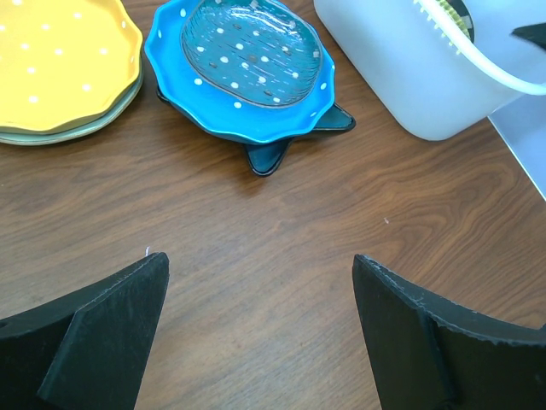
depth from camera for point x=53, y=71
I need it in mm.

About 316 mm.

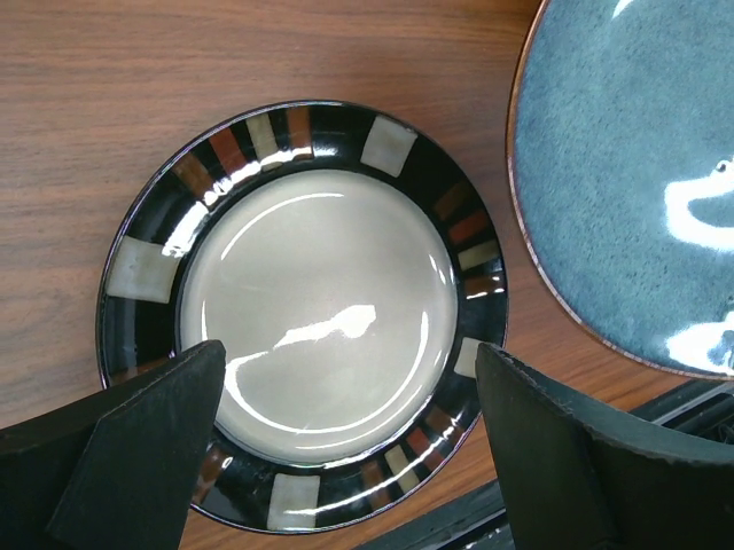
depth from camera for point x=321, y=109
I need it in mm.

About 219 mm.

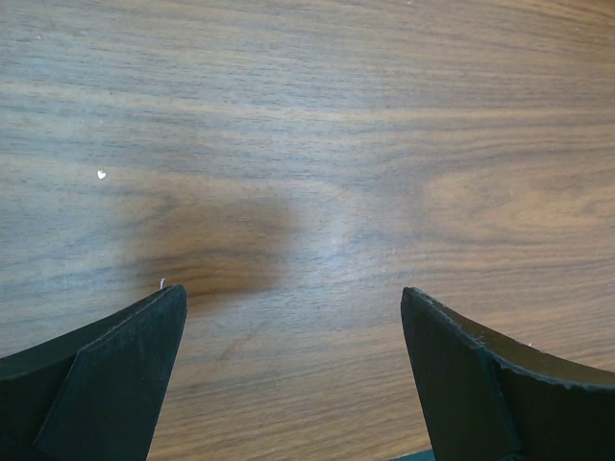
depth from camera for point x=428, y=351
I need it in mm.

About 114 mm.

